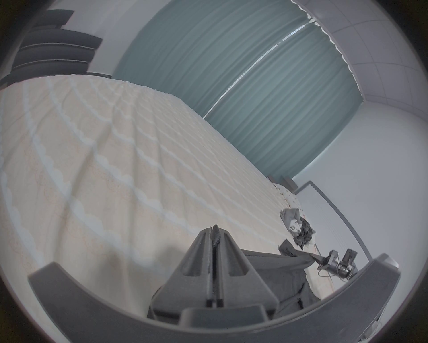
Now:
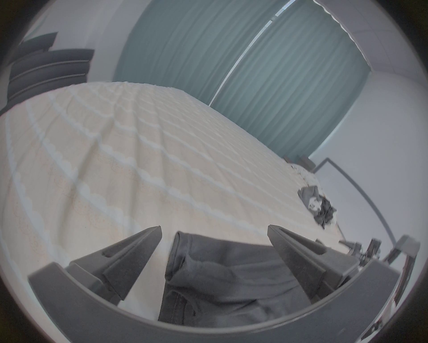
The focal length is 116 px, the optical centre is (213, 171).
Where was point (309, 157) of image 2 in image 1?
[293, 179]
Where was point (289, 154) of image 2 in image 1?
[273, 174]
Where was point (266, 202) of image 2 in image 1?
[252, 224]
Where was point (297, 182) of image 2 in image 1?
[279, 203]
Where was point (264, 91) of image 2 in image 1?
[258, 112]
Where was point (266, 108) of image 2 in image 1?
[257, 128]
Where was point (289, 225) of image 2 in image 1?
[271, 247]
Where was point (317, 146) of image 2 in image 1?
[302, 168]
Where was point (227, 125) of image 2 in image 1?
[219, 141]
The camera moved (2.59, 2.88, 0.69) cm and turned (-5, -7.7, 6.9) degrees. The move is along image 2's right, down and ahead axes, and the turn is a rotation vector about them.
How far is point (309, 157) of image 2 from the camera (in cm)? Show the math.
In image 1: (293, 179)
Lens distortion: too large to triangulate
Depth by eye ≈ 160.9 cm
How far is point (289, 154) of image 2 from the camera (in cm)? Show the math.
In image 1: (273, 174)
Lens distortion: too large to triangulate
Depth by eye ≈ 163.5 cm
